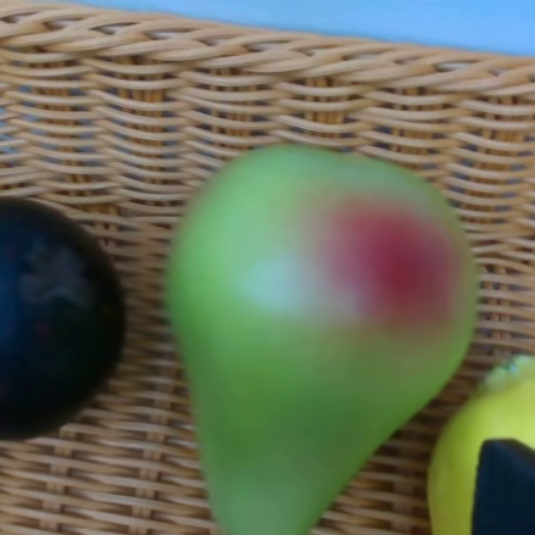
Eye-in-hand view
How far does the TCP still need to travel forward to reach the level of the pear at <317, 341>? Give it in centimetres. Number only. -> 4.6
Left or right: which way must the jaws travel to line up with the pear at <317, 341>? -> right
